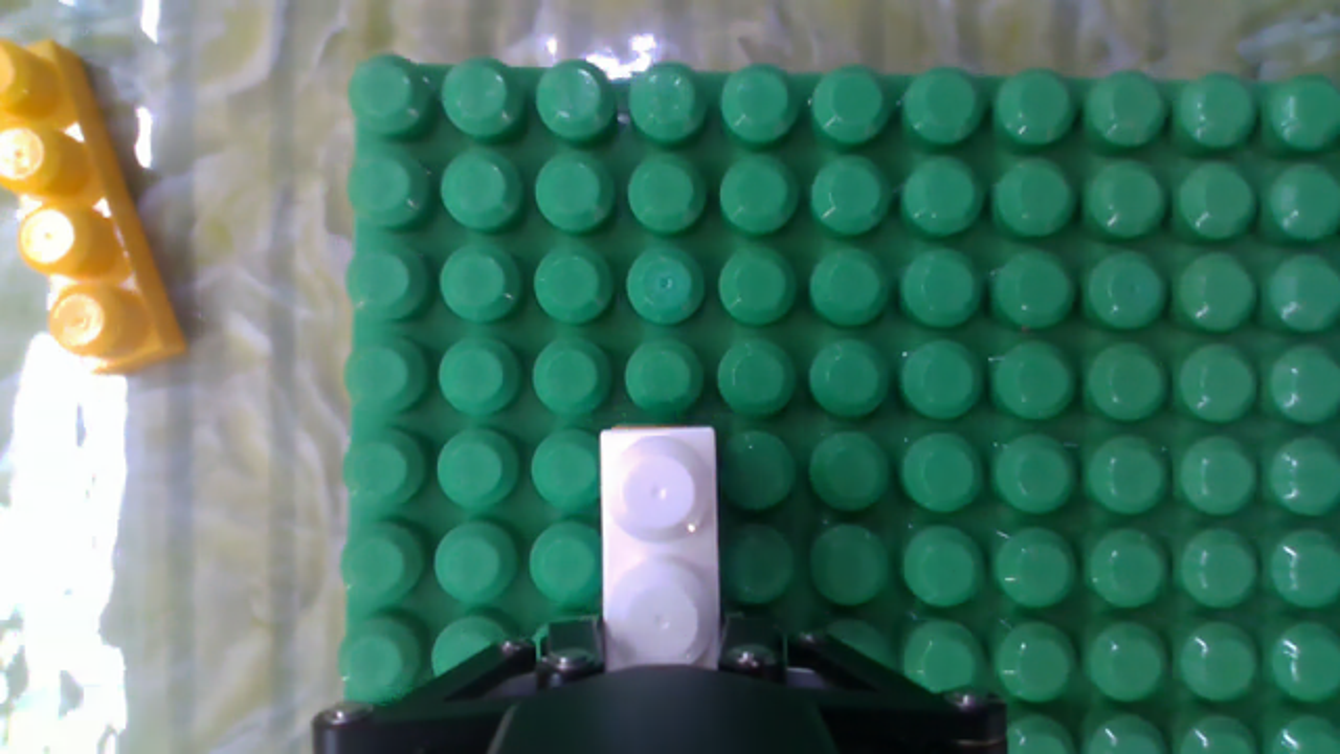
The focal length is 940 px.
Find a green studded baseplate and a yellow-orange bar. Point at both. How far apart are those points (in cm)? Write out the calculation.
Green studded baseplate: at (974, 283), depth ≈ 26.3 cm
Yellow-orange bar: at (80, 233), depth ≈ 33.7 cm
Offset across the image ≈ 29.5 cm
Depth offset = 33.7 - 26.3 = 7.4 cm
Straight-line distance = √(offset across the image² + depth offset²) = √(29.5² + 7.4²) = 30.4 cm
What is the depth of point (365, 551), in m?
0.255
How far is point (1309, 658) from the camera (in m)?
0.261
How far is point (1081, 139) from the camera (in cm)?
27.7
